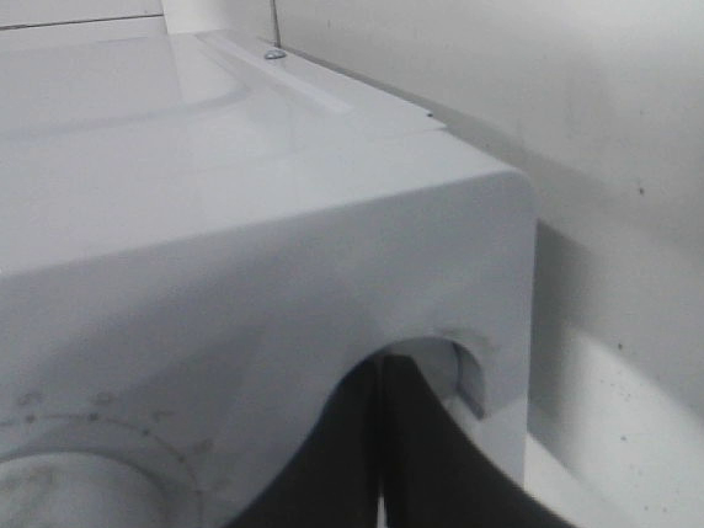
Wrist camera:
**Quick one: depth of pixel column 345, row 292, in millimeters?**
98

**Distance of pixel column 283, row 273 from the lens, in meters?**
0.09

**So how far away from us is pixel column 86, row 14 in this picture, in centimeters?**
69

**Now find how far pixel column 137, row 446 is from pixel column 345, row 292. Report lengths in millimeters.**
39

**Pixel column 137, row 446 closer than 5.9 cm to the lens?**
no

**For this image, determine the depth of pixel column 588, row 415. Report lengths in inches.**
5

